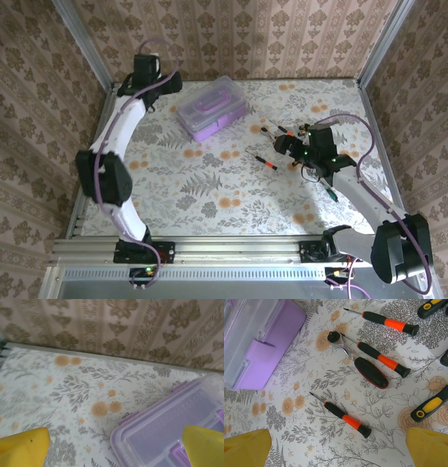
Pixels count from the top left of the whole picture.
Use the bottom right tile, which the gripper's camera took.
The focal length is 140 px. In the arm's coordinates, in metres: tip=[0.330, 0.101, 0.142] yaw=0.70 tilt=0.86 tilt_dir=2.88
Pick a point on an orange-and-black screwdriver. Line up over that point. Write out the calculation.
Orange-and-black screwdriver: pixel (343, 418)
Spot straight below the gripper: (387, 423)
Offset right in the image: about -0.067 m
Offset up in the image: about 0.007 m
Image right, in the arm's axes = (cos(yaw), sin(yaw)) = (cos(0.70), sin(0.70)) = (0.765, 0.644)
Image up, in the arm's axes = (-sin(yaw), cos(yaw)) = (-0.644, 0.765)
Move = offset right * image right + offset up * image up = -0.067 * (0.765, 0.644) + 0.007 * (-0.644, 0.765) = (-0.056, -0.038) m
Target = tip + move = (0.330, 0.101) + (-0.056, -0.038) = (0.274, 0.063) m
Distance to move = sqrt((-0.056)^2 + (-0.038)^2) = 0.068 m
Already lined up (within 0.02 m)? 0.068 >= 0.02, so no
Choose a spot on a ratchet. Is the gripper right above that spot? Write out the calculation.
Ratchet: pixel (364, 365)
Spot straight below the gripper: (387, 423)
Offset right in the image: about -0.021 m
Offset up in the image: about 0.087 m
Image right, in the arm's axes = (cos(yaw), sin(yaw)) = (cos(0.70), sin(0.70)) = (0.765, 0.644)
Image up, in the arm's axes = (-sin(yaw), cos(yaw)) = (-0.644, 0.765)
Move = offset right * image right + offset up * image up = -0.021 * (0.765, 0.644) + 0.087 * (-0.644, 0.765) = (-0.072, 0.053) m
Target = tip + move = (0.330, 0.101) + (-0.072, 0.053) = (0.258, 0.154) m
Distance to move = sqrt((-0.072)^2 + 0.053^2) = 0.089 m
Lined up (within 0.02 m)? 0.089 >= 0.02, so no
